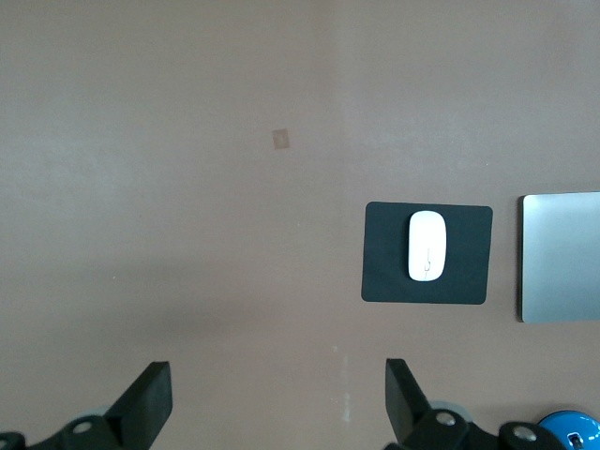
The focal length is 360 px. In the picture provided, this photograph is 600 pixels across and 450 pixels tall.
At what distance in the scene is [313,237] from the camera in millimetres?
584

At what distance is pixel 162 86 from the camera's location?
1.831ft

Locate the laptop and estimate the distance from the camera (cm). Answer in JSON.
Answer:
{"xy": [561, 257], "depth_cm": 59.3}

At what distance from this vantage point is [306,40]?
557 millimetres

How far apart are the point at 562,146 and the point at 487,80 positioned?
0.164m

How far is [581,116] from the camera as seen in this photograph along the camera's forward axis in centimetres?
57.7

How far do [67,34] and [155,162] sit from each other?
230mm

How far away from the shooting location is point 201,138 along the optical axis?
0.566 m

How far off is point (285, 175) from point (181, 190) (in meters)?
0.166

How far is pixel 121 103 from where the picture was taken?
55.9cm

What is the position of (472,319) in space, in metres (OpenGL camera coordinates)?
(0.282, -0.150, -0.603)

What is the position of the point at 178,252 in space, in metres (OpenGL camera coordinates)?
(-0.199, -0.038, -0.581)

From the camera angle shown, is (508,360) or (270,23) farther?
(508,360)

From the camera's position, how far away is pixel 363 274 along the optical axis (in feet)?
1.941

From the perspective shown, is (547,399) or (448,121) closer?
(448,121)

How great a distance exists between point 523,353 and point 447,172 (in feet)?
1.097

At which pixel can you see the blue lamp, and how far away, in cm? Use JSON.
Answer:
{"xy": [572, 429], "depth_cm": 59.7}

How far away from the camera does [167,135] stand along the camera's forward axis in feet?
1.853
